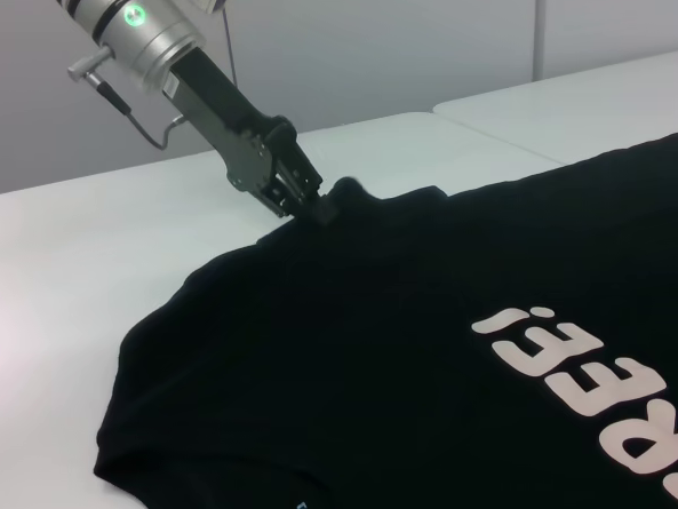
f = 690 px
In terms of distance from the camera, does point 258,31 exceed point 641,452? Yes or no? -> yes
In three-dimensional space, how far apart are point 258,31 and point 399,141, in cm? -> 25.9
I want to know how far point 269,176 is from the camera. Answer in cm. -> 46.7
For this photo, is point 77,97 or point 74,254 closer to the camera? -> point 74,254
